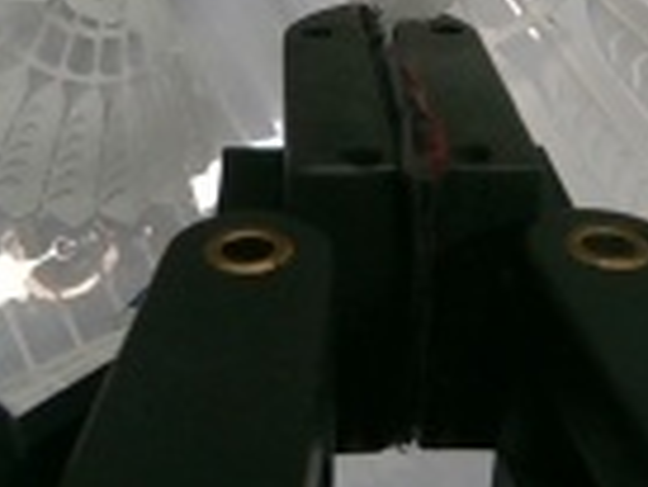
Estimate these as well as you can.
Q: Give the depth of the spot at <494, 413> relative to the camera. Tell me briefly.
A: About 0.09 metres from the camera.
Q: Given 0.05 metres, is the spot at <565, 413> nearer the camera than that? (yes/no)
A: No.
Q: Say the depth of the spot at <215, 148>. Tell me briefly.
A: About 0.23 metres from the camera.
